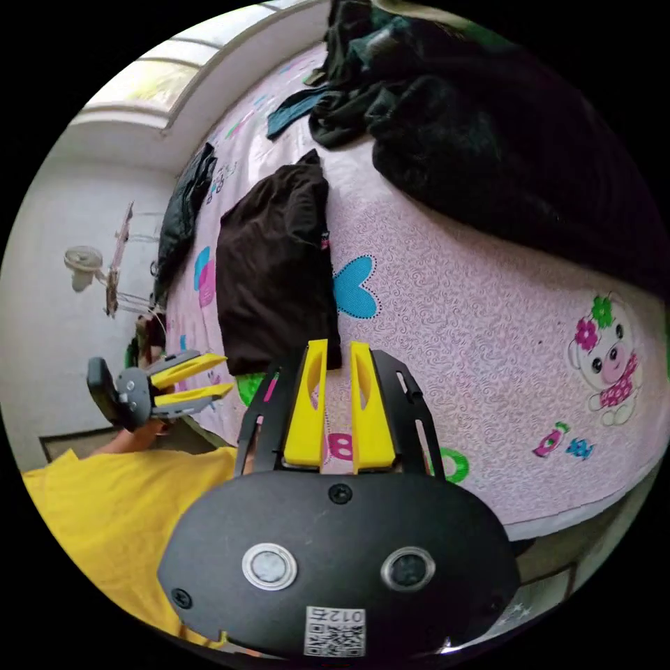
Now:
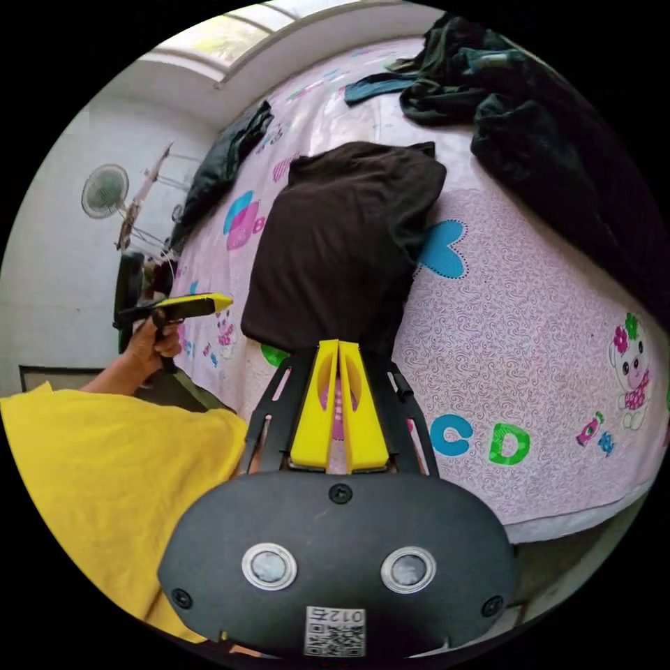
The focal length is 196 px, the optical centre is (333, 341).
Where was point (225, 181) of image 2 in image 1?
[185, 238]
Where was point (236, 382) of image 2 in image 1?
[233, 423]
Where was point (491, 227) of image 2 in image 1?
[400, 253]
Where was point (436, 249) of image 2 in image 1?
[349, 292]
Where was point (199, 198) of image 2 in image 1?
[168, 257]
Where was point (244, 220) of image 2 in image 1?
[207, 278]
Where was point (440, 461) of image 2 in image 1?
hidden
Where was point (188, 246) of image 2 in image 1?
[170, 300]
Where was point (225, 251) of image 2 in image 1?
[199, 308]
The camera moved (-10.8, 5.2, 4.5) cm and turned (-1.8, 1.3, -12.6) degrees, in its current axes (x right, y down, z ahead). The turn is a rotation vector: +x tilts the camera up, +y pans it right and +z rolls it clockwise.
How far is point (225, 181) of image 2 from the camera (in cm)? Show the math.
In image 1: (185, 238)
Lens distortion: too large to triangulate
Estimated depth ≈ 57.8 cm
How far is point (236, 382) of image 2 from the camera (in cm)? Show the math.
In image 1: (233, 423)
Lens distortion: too large to triangulate
Estimated depth ≈ 45.4 cm
